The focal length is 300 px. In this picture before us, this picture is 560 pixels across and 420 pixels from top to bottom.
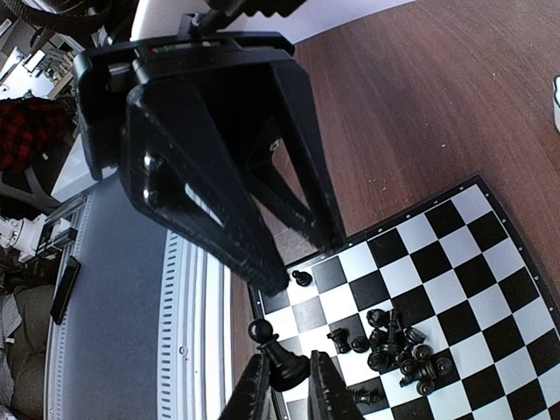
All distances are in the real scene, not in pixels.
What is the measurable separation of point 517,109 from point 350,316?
0.32m

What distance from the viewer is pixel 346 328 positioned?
10.08 inches

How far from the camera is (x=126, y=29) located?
113mm

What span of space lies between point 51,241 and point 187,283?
23.49 inches

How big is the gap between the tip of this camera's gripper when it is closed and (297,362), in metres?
0.01

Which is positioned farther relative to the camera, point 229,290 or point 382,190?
point 229,290

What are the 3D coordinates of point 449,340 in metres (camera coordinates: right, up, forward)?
(0.139, -0.113, 0.208)

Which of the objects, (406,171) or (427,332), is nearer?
(427,332)

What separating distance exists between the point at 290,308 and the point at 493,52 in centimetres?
45.6

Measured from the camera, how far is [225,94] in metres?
0.11

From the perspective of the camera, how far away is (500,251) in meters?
0.22

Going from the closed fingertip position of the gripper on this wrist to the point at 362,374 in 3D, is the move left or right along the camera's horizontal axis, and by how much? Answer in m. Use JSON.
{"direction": "right", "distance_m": 0.067}

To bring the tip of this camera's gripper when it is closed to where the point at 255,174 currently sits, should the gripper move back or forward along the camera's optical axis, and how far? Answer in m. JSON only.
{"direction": "forward", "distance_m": 0.053}

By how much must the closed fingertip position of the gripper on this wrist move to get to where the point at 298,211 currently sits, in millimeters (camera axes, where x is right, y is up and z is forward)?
(4, 53, 38)

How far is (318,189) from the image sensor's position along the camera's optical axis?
0.11 meters

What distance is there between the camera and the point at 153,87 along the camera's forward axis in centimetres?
8.0

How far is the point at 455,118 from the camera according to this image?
315mm

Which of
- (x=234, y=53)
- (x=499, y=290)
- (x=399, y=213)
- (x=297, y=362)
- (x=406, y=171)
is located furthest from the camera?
(x=406, y=171)

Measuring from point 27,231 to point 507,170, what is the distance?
3.762 feet

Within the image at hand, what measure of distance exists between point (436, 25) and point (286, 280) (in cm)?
52.6

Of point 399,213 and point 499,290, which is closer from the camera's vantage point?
point 499,290

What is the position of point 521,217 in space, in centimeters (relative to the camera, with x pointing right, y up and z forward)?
(23.8, -1.0, 23.2)

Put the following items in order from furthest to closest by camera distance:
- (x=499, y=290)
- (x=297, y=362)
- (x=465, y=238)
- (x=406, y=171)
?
1. (x=406, y=171)
2. (x=465, y=238)
3. (x=499, y=290)
4. (x=297, y=362)

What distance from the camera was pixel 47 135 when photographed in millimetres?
1121

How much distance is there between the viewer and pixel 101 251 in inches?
20.95

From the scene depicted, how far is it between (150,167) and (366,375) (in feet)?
0.78

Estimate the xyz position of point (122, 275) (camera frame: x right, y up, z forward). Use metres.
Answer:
(-0.285, -0.119, 0.462)
